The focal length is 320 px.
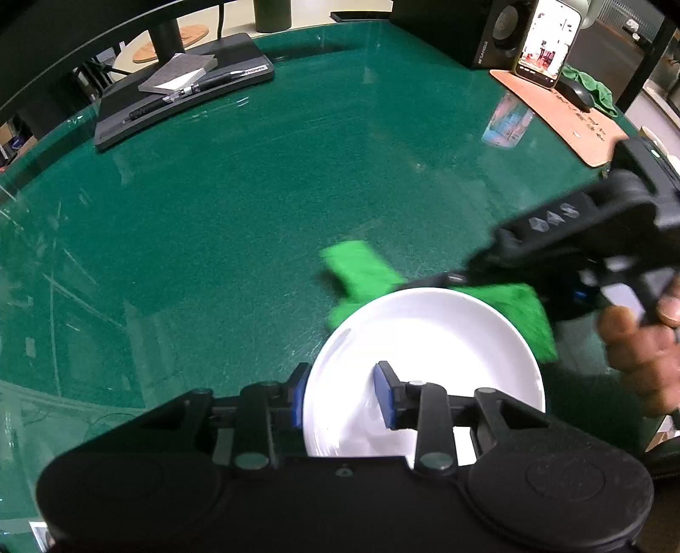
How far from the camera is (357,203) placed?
0.229 metres

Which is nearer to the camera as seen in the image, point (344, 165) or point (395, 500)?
point (395, 500)

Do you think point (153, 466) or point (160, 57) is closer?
point (153, 466)

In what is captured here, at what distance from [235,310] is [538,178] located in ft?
0.980

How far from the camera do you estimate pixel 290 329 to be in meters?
0.190

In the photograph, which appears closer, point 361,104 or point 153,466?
point 153,466

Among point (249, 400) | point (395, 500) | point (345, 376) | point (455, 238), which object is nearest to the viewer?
point (395, 500)

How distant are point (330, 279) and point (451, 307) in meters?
0.085

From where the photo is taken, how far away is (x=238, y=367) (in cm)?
17.9

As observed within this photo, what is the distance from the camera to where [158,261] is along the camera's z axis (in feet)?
0.665

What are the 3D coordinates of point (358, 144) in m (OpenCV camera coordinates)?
(0.012, -0.132, 0.256)

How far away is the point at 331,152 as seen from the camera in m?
0.250

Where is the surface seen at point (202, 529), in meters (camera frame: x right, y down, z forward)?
(-0.024, 0.040, 0.038)

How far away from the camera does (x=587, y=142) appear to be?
0.287 meters

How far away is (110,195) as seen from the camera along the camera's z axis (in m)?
0.226

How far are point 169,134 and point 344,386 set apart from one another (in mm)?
298

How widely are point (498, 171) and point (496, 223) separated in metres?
0.067

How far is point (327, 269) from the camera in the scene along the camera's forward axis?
20.7 cm

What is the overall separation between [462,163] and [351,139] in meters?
0.103

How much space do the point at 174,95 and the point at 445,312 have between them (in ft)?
1.153

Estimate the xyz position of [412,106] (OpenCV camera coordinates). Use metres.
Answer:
(0.072, -0.200, 0.287)

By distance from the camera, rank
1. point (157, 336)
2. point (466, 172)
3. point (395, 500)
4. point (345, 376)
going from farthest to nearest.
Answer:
point (466, 172) → point (157, 336) → point (345, 376) → point (395, 500)

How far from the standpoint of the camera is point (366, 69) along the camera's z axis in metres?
0.316
